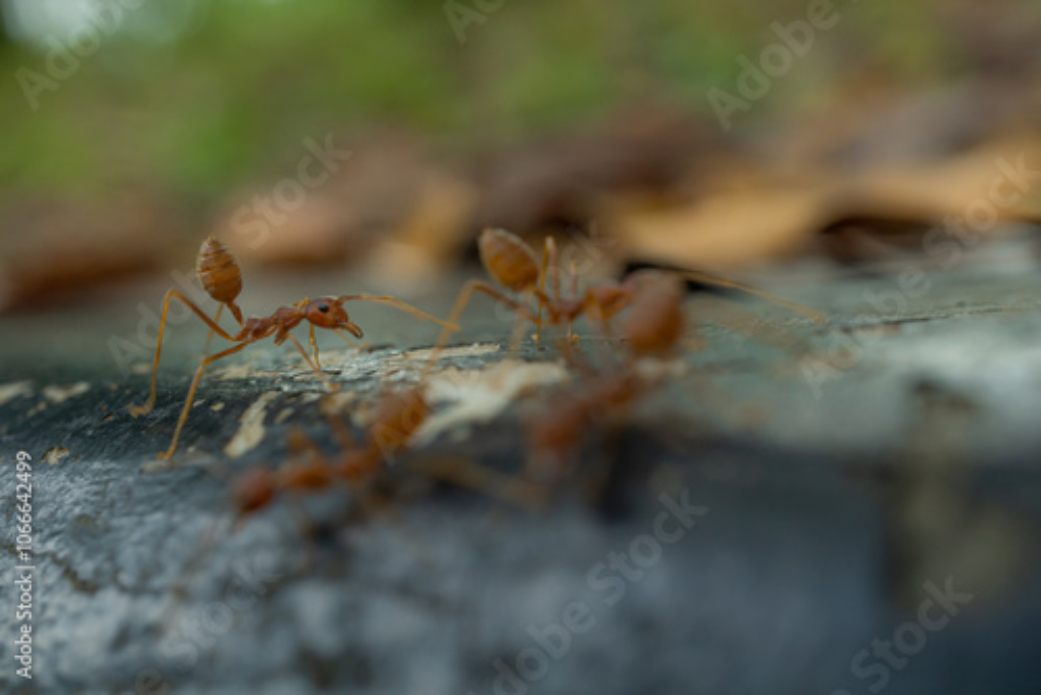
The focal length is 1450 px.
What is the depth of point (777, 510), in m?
0.03
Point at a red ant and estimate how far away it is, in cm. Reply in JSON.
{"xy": [561, 309], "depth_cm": 4.6}
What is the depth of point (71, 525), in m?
0.04
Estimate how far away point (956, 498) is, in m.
0.03
